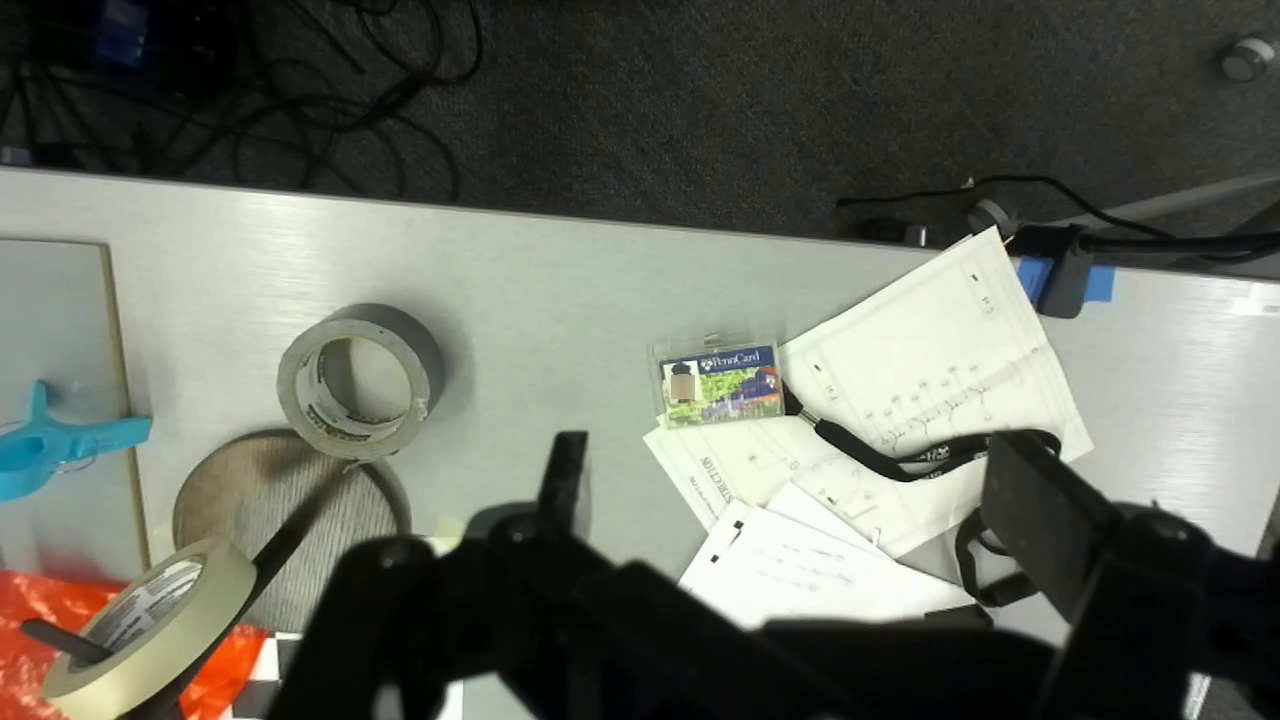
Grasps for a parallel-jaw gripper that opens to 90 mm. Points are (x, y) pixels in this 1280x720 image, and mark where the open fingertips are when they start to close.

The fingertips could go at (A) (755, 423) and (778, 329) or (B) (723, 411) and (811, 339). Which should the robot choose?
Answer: A

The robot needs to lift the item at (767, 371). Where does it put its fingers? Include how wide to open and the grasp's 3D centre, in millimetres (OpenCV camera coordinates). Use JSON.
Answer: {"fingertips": [[796, 449], [825, 384]], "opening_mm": 57, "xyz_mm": [131, 44, 573]}

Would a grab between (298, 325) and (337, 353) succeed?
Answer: Yes

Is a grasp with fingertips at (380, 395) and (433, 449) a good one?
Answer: Yes

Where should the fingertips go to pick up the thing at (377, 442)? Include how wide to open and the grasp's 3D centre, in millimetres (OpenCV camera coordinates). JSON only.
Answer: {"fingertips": [[300, 318], [340, 354]], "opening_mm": 37, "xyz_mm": [-227, -17, 517]}

